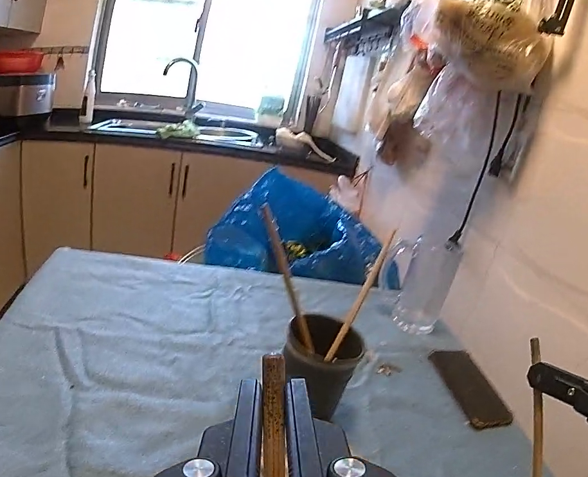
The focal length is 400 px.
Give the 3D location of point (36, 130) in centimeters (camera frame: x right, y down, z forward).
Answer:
(-107.9, -50.1, 138.3)

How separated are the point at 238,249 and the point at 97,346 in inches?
19.94

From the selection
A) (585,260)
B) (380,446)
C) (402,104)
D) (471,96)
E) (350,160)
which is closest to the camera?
(380,446)

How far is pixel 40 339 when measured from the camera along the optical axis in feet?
1.302

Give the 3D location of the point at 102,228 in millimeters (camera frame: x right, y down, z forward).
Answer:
(-818, -62, 1560)

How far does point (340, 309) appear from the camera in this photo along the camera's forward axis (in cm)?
64.9

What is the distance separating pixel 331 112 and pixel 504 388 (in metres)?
1.612

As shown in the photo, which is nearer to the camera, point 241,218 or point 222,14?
point 241,218

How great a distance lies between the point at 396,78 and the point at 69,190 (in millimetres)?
1335

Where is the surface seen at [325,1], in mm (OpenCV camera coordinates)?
(181, -1286, 1854)

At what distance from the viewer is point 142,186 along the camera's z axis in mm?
1524

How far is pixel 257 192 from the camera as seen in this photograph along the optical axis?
0.931 metres

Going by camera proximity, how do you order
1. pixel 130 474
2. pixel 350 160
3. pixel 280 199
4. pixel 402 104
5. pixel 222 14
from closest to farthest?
pixel 130 474 < pixel 280 199 < pixel 402 104 < pixel 350 160 < pixel 222 14

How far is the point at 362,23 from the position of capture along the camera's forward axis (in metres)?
1.388

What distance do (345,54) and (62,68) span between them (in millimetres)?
1473

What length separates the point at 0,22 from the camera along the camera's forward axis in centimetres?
120.9

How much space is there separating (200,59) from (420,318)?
186.5cm

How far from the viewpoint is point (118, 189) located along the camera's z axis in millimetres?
1508

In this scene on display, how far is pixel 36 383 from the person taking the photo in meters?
0.333

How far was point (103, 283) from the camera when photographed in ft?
1.804

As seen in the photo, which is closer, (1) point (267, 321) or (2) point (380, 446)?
(2) point (380, 446)

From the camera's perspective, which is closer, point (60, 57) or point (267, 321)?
point (267, 321)

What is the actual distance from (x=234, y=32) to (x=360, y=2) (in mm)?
691
